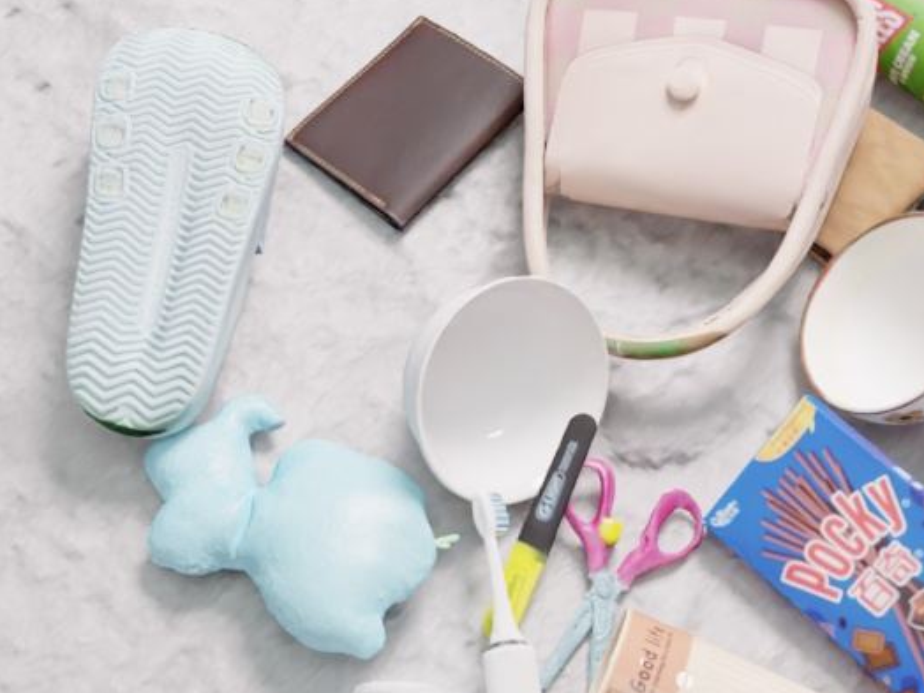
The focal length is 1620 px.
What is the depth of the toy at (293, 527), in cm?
81.2
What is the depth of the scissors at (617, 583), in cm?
81.7
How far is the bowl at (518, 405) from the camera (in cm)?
83.3
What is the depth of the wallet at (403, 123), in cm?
94.4
